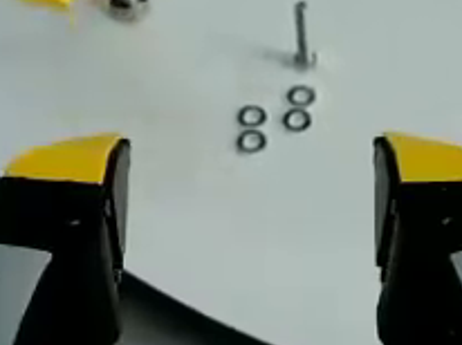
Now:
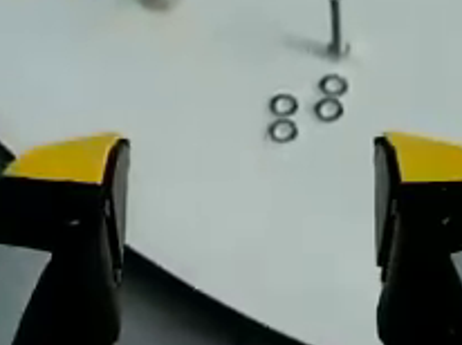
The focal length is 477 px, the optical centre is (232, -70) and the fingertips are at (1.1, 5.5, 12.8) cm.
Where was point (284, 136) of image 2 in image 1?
[252, 147]
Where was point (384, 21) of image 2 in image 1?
[351, 29]
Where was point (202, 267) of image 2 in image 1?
[177, 277]
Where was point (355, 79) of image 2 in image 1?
[322, 89]
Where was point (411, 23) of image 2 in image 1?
[378, 32]
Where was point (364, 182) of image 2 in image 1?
[356, 185]
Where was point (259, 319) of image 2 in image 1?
[235, 326]
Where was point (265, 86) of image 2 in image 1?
[234, 97]
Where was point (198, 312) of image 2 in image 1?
[175, 321]
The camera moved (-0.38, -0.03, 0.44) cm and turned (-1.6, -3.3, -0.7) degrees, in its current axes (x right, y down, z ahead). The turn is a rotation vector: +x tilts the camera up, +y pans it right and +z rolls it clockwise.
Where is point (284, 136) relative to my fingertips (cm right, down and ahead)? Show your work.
Match in image 1: (252, 147)
Lens distortion: too large to triangulate
Estimated depth ≈ 27.6 cm
Right of the camera ≈ 3.2 cm
Down from the camera ≈ 12.9 cm
Offset = (right, down, depth) − fingertips = (3.2, 12.9, 27.6) − (1.1, 5.5, 12.8) = (2.1, 7.4, 14.8) cm
Is that point where the fingertips would close? no
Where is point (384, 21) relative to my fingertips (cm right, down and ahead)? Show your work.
Match in image 1: (351, 29)
Lens distortion: small
Corrected for the turn = (351, 29) rotated by (1.6, 3.3, 0.7) degrees = (379, 18)
Disparity in x = 379 − 384 = -5 px, too small to triangulate
Estimated depth ≈ 33.5 cm
Right of the camera ≈ 11.2 cm
Down from the camera ≈ 6.7 cm
Offset = (right, down, depth) − fingertips = (11.2, 6.7, 33.5) − (1.1, 5.5, 12.8) = (10.1, 1.2, 20.7) cm
Is that point where the fingertips would close? no
